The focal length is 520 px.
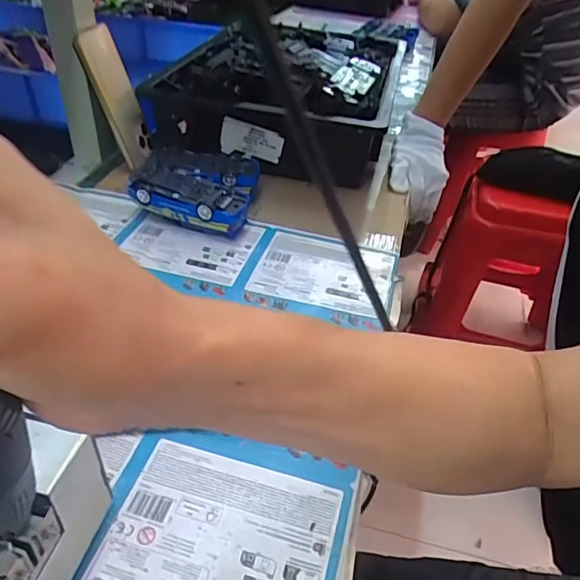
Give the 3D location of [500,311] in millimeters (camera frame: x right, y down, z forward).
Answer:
(663, 68, 1626)

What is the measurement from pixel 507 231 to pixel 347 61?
59.0 centimetres

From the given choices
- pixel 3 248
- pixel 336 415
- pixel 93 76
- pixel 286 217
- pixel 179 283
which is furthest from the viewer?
pixel 286 217

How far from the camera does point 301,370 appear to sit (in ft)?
0.640

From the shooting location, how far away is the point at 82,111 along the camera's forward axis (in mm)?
654

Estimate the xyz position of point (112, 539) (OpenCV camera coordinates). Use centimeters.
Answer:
(-10.7, 15.0, 31.1)

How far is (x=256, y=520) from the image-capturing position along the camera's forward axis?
0.325 m

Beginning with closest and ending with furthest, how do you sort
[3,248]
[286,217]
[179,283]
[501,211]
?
[3,248]
[179,283]
[286,217]
[501,211]

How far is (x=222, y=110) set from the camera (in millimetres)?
647

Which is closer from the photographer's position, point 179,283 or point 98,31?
point 179,283

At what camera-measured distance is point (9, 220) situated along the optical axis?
0.121 m

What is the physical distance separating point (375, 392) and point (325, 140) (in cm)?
47.5

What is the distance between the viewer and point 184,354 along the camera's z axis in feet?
0.501

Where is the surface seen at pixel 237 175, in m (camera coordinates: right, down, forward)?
(-0.062, -0.134, 0.602)

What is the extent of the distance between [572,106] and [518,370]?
135.1 cm

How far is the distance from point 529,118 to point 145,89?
1112 mm

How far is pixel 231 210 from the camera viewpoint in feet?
1.778

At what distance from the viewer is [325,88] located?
65.7 centimetres

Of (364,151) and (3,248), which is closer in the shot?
(3,248)

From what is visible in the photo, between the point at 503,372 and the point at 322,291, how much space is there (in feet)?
0.767

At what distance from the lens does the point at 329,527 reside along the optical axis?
32.4 cm

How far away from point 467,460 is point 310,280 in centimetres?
27.7

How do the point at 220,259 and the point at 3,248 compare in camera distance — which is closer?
the point at 3,248
